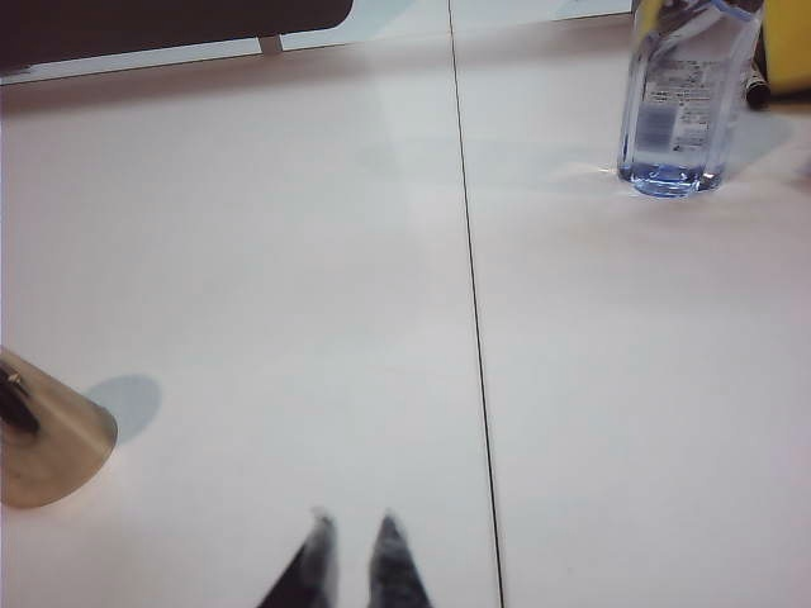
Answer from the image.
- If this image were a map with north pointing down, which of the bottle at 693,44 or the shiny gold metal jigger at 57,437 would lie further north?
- the shiny gold metal jigger
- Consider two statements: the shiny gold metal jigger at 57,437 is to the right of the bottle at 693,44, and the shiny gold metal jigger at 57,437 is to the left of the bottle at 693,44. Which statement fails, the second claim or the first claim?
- the first claim
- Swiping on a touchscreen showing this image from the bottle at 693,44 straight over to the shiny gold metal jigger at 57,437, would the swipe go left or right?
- left
